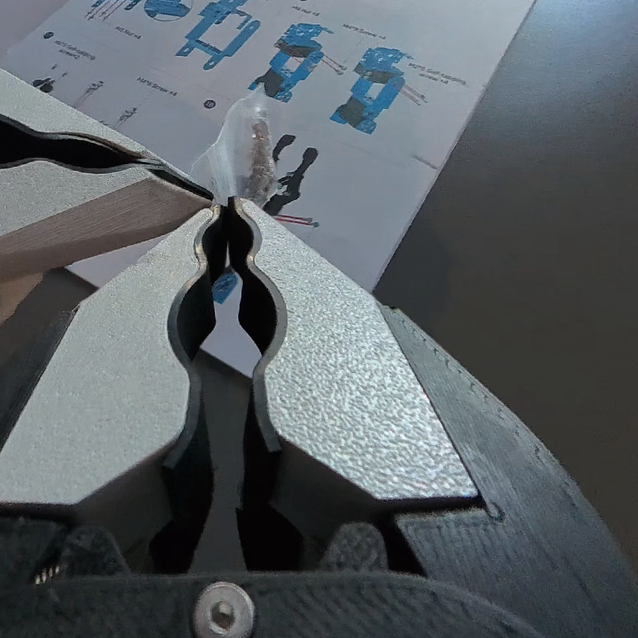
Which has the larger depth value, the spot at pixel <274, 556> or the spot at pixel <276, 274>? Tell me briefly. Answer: Probably the spot at pixel <274, 556>.
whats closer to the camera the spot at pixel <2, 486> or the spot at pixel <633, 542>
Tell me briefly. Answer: The spot at pixel <2, 486> is nearer the lens.
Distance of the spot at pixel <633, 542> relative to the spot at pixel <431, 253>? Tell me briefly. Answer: About 95 millimeters apart.
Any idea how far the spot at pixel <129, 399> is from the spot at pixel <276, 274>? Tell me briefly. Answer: About 40 millimeters, straight-line.
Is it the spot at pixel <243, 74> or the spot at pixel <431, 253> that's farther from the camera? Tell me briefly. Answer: The more distant is the spot at pixel <243, 74>.
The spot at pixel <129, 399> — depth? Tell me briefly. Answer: About 76 millimeters from the camera.
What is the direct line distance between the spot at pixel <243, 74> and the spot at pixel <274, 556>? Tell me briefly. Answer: Straight line: 191 millimeters.
